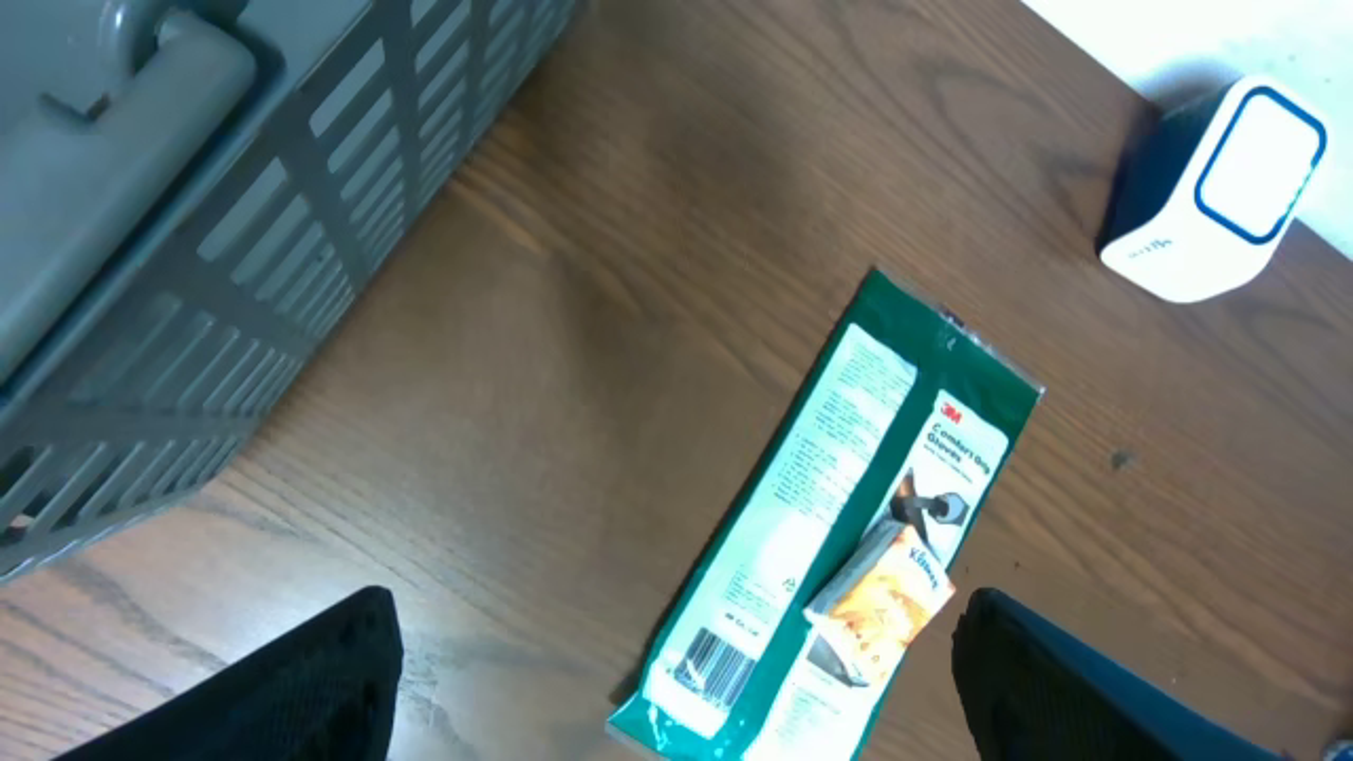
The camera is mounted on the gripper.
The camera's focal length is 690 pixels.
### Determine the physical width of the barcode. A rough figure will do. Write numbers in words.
Four centimetres

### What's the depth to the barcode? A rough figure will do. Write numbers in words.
Thirty-six centimetres

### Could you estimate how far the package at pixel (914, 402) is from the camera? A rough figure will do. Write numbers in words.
Forty-one centimetres

